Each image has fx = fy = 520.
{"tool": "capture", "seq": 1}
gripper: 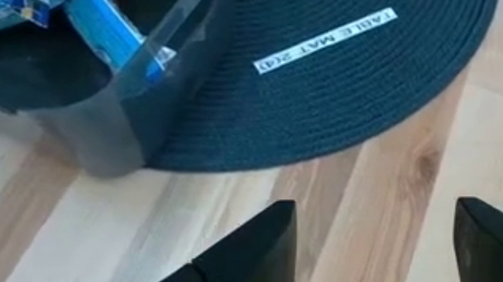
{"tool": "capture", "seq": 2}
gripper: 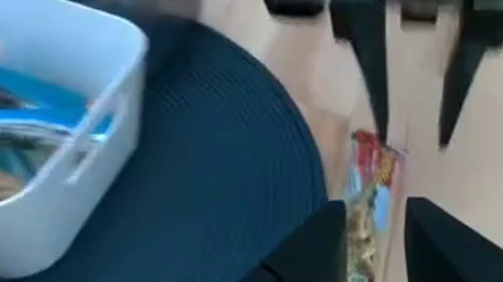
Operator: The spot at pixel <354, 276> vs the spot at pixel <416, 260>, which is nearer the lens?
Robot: The spot at pixel <416, 260>.
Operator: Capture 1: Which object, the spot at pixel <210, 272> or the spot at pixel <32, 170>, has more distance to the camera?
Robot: The spot at pixel <32, 170>.
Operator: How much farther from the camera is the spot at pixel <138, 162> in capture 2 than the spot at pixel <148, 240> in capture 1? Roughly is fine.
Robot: 85 mm.
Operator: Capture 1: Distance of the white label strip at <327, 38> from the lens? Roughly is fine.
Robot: Roughly 312 mm.
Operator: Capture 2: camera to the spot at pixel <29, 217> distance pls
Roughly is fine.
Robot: Roughly 247 mm.
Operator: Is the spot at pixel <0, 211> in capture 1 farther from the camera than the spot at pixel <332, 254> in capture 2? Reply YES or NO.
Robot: YES.
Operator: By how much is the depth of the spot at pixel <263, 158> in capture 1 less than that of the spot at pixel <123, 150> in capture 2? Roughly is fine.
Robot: 47 mm.
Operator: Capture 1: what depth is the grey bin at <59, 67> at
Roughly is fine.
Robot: Roughly 310 mm.
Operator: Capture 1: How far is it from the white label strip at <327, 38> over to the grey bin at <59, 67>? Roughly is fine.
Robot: Roughly 155 mm.
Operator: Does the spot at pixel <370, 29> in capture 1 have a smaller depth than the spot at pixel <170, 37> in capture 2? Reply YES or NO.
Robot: YES.
